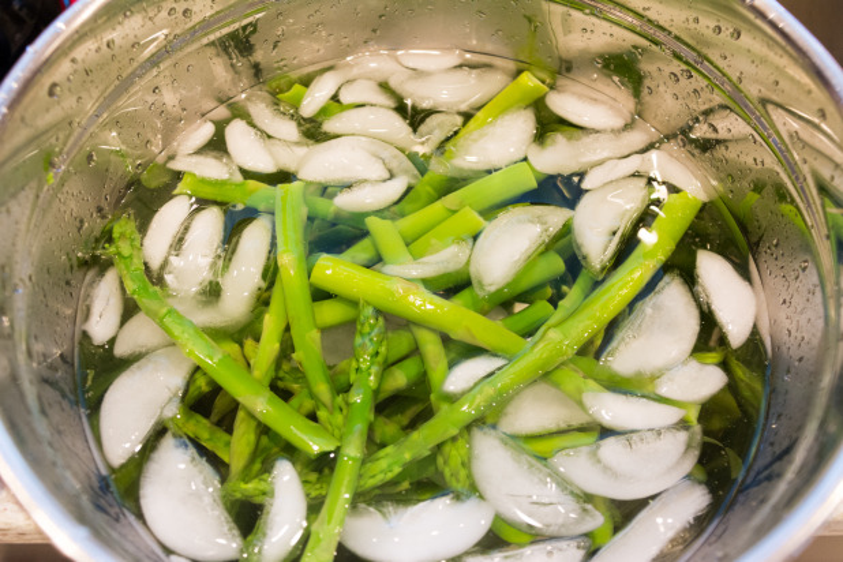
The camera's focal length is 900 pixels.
(1) How far from the camera would you say the asparagus spear at (546,345) is? (in meters) Number only.
Solution: 0.339
(2) Please tell me the depth of pixel (89,172) as seen from the camera. (in meters) Number only.
Solution: 0.401
(3) Depth reading at the floating ice at (632,463)? (in meters) Number only.
Solution: 0.340
(4) i need the depth for pixel (561,411)
(in meters) Number only.
Solution: 0.347
(5) Compute the depth of pixel (383,434) in camera coordinates. (in meters) Number only.
Solution: 0.343
(6) Please report the distance between the lens and pixel (471,270). (in meters) Number only.
Solution: 0.366
(7) What is the Euclidean distance between pixel (561,411) and pixel (383,434)? (in meters) Number only.
Solution: 0.069
